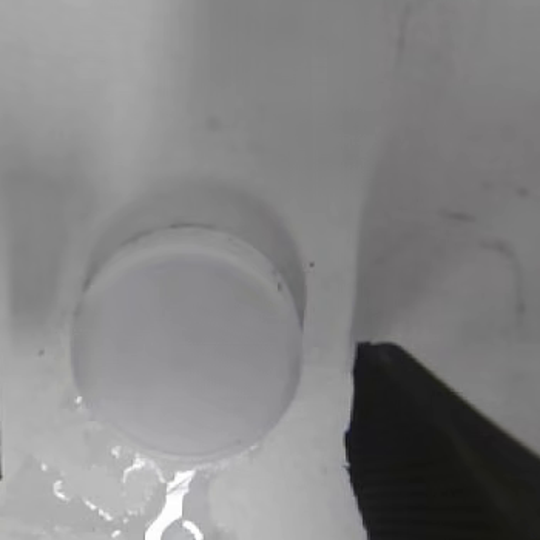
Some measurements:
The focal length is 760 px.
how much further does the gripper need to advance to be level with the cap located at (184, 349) 10 mm
